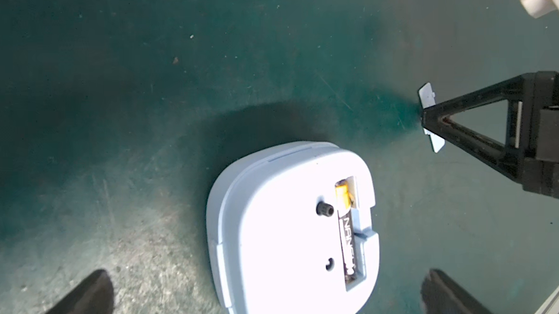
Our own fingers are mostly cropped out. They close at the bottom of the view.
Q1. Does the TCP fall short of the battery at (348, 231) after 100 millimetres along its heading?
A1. no

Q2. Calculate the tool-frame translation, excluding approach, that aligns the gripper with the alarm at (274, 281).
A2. The sideways and vertical offset from the gripper's axis to the alarm at (274, 281) is 3 millimetres right and 40 millimetres down.

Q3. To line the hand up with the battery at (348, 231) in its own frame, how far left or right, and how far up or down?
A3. Move the gripper 43 millimetres right and 41 millimetres down.

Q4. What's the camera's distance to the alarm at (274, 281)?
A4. I'd say 143 millimetres.

